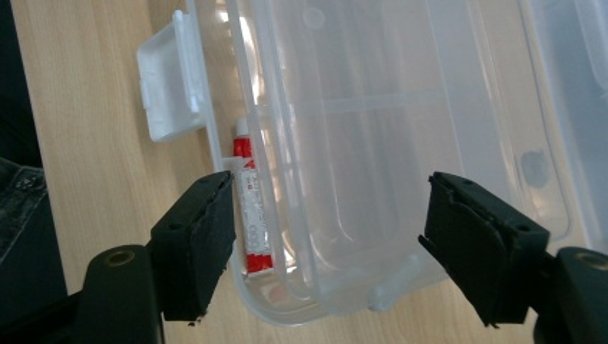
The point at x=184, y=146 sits twenty-six centimetres from the camera.
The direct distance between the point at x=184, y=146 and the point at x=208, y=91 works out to ten centimetres.
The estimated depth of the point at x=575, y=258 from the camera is six centimetres.
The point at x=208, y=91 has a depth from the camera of seventeen centimetres.
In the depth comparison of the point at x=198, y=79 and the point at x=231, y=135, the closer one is the point at x=198, y=79.
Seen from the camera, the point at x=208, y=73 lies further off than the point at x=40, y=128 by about five centimetres.
